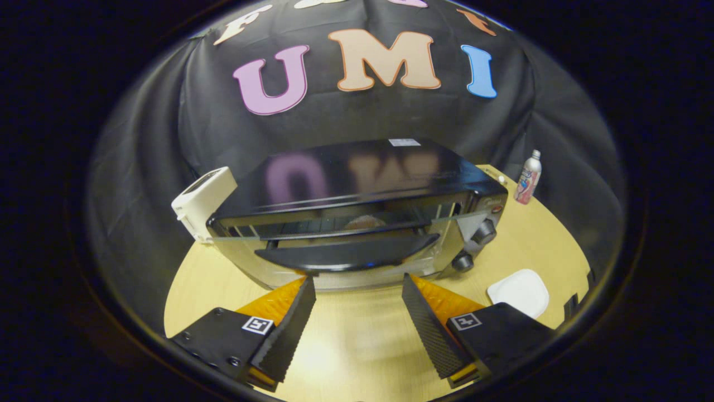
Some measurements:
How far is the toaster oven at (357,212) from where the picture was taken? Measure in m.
0.164 metres.

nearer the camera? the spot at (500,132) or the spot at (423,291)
The spot at (423,291).

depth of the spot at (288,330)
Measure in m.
0.069 metres.

